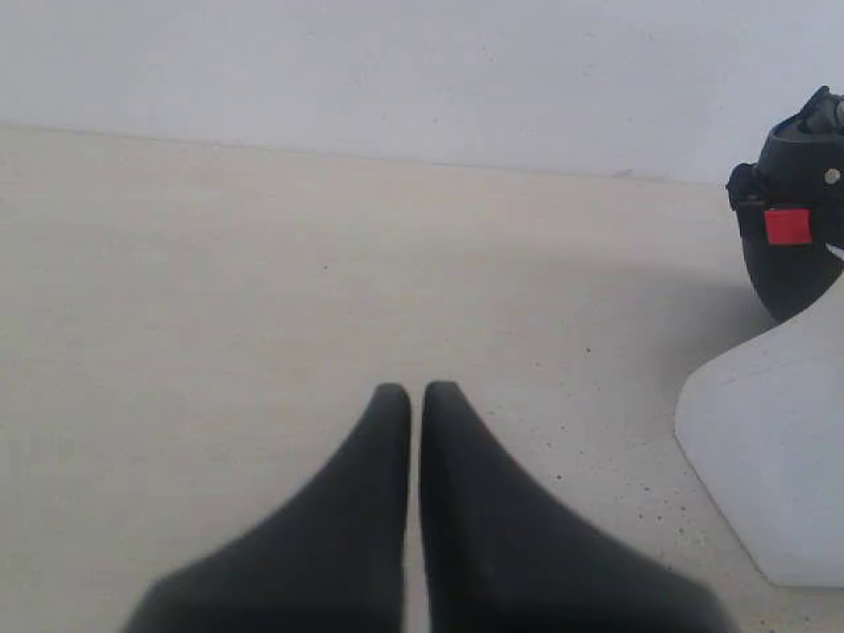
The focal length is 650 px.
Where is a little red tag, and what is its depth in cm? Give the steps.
Pixel: (787, 226)
Edge pixels: (787, 209), (787, 244)
Size in pixels = 244 - 209 = 35 px
True size ≈ 2.1 cm
Distance = focal length · true size / size in pixels = 650 · 2.1 / 35 = 39.0 cm
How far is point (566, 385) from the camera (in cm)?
42.0
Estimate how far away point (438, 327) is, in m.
0.452
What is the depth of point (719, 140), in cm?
71.1
